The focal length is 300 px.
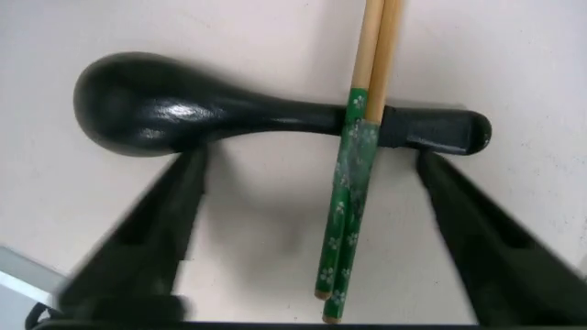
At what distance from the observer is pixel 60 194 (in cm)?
15.4

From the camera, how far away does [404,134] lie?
13.0cm

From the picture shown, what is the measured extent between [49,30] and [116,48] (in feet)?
0.110

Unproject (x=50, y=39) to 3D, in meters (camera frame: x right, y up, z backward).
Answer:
(-0.122, 0.064, -0.149)

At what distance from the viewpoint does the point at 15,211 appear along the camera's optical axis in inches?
6.12

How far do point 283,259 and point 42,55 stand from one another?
0.164 m

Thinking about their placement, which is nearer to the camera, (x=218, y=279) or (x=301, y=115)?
(x=301, y=115)

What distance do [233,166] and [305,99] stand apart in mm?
50

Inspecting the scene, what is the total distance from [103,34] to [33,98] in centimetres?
4.9

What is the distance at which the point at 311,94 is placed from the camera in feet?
0.490

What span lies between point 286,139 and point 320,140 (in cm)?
1.7

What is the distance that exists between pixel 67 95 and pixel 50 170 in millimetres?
40

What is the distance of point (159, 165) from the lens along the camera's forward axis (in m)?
0.154

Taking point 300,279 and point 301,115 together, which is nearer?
point 301,115

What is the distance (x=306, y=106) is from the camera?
0.134 metres

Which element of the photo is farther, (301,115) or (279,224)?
(279,224)

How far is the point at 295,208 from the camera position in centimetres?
16.0

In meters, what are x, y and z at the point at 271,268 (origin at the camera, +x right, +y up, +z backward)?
(-0.012, -0.057, -0.167)

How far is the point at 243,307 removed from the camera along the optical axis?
0.555ft

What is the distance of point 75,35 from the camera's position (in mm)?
149

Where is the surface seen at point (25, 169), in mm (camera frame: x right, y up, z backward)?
(-138, -2, -153)
